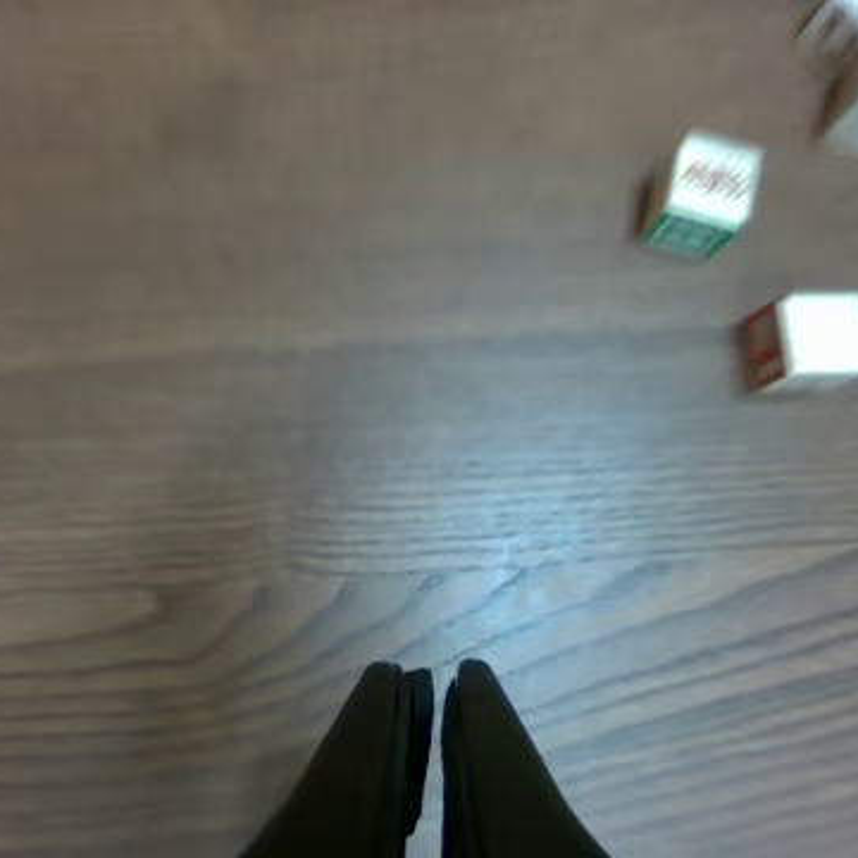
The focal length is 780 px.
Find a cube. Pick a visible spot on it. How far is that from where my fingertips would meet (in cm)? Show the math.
Where the fingertips would meet: at (400, 705), depth ≈ 9.5 cm
Cube: at (811, 334), depth ≈ 27.1 cm
Ahead = object depth − fingertip depth = 27.1 − 9.5 = 17.6 cm
Right of the fingertips ≈ 14.3 cm
Down from the fingertips ≈ -6.7 cm
Straight-line distance = √(ahead² + right² + down²) = √(17.6² + 14.3² + (-6.7)²) = 23.6 cm
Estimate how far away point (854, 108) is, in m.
0.31
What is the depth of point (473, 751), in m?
0.07
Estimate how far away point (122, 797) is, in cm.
25.5
